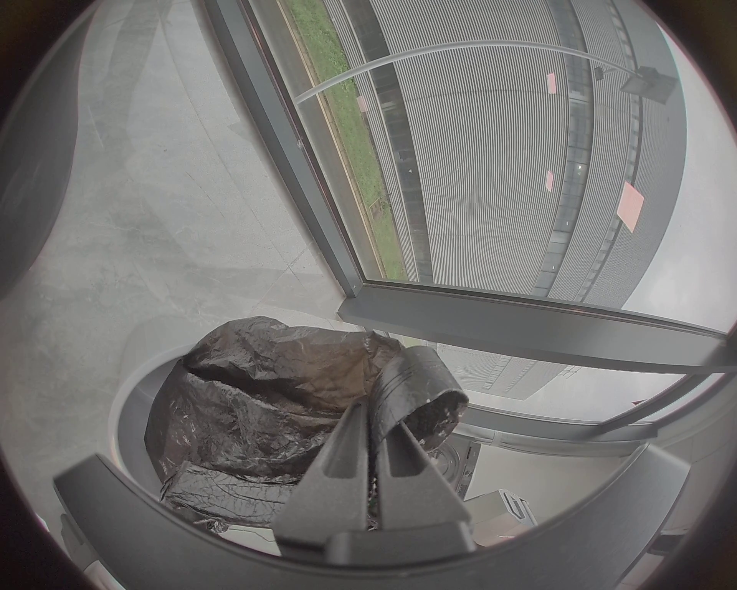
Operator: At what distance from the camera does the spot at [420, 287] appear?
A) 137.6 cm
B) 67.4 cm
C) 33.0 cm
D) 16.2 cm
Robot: B) 67.4 cm
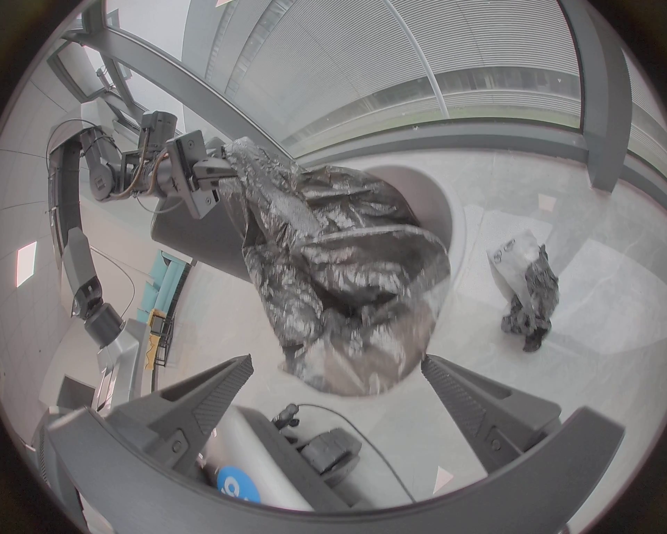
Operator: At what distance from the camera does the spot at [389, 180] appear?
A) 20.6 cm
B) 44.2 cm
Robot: A) 20.6 cm
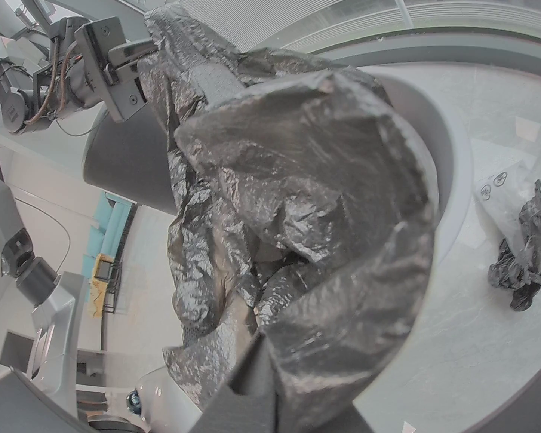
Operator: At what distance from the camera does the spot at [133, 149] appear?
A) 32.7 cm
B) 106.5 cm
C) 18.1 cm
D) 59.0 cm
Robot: A) 32.7 cm
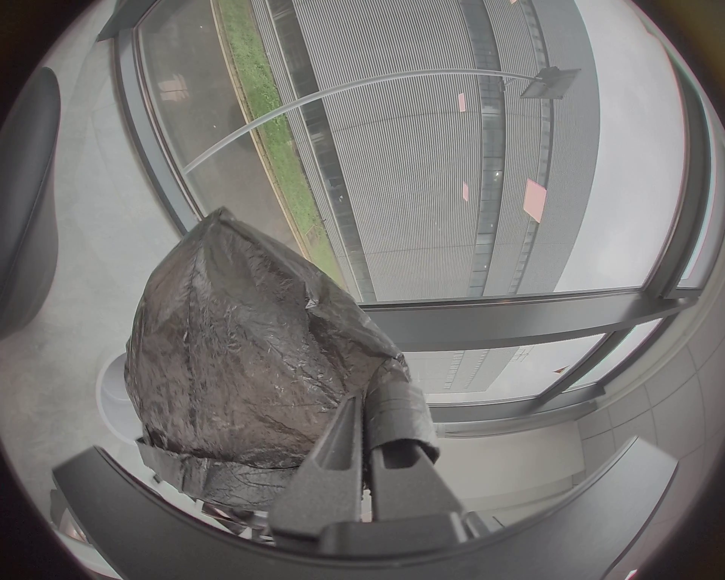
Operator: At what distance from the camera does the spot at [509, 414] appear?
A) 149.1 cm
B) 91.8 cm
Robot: A) 149.1 cm
